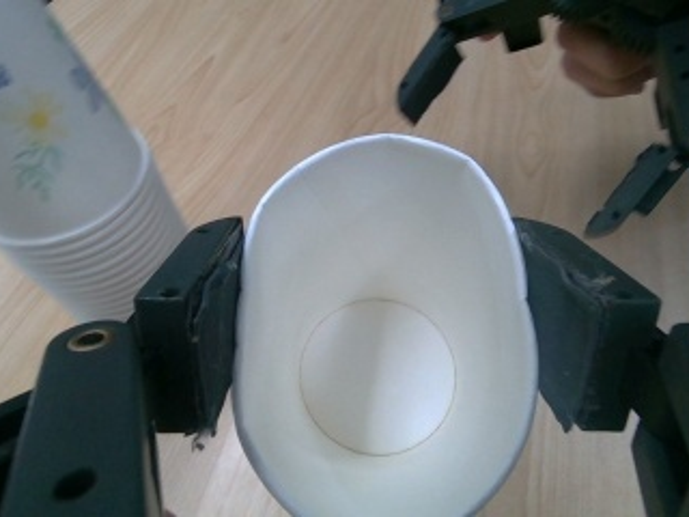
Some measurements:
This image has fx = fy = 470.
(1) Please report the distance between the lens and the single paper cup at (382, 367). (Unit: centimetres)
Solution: about 11.7 cm
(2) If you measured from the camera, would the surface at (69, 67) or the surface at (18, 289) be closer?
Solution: the surface at (69, 67)
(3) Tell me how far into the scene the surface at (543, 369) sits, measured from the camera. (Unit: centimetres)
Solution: about 8.8 cm
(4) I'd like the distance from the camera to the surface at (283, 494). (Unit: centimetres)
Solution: about 8.4 cm
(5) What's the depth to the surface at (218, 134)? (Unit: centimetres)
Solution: about 35.4 cm
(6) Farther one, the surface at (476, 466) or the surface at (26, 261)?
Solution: the surface at (26, 261)
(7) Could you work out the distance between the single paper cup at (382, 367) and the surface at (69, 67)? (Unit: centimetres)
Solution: about 14.1 cm
